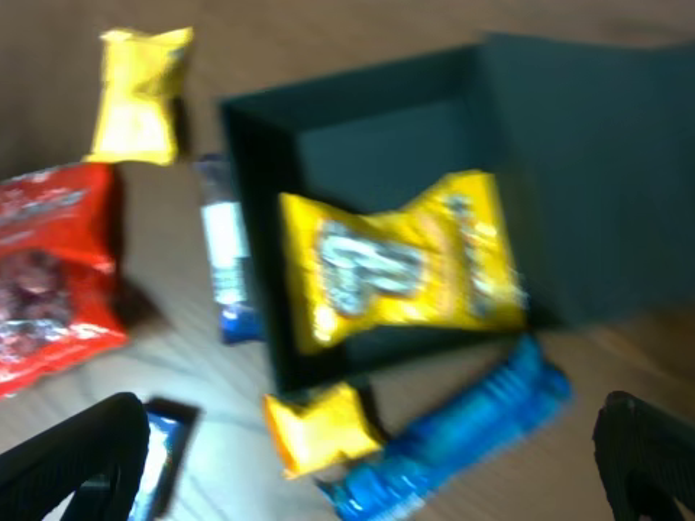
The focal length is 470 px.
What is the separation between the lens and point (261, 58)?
0.394 m

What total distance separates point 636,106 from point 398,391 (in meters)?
0.297

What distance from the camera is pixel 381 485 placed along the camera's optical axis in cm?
29.5

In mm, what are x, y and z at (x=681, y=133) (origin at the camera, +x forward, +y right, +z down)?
(366, 270, -102)

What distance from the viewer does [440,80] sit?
33.2 centimetres

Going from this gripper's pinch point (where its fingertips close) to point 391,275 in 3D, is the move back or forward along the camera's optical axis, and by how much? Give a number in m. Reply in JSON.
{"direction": "forward", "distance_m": 0.223}

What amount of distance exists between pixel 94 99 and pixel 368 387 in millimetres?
322

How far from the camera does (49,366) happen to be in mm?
325

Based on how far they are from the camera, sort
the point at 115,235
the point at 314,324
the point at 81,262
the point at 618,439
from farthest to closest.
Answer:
the point at 115,235, the point at 81,262, the point at 314,324, the point at 618,439

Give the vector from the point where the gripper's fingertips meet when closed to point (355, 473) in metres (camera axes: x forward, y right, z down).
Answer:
(0.210, 0.002, 0.104)

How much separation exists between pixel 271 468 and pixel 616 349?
0.271 meters

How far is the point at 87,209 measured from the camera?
0.354 meters

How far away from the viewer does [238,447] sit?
13.58 inches

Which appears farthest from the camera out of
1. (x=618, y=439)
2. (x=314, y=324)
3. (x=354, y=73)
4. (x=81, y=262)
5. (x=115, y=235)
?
(x=115, y=235)

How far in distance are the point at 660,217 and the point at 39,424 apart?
0.495 m

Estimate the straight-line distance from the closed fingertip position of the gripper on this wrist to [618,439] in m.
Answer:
0.047

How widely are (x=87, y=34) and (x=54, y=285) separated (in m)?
0.223

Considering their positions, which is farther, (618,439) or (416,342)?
(416,342)

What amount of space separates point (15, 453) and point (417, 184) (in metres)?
0.328

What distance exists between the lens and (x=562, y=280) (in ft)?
0.911

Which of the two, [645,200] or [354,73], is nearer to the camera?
[354,73]

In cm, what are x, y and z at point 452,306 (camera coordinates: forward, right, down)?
(31.8, 7.2, 3.1)

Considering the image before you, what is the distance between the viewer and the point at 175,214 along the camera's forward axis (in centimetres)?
37.5

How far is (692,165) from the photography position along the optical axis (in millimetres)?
361

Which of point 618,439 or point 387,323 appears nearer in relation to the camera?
point 618,439

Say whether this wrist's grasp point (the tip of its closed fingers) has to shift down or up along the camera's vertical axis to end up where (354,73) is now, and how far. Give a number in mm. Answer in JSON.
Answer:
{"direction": "up", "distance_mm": 154}

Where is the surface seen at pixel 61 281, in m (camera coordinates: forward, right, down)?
(0.336, -0.201, 0.015)
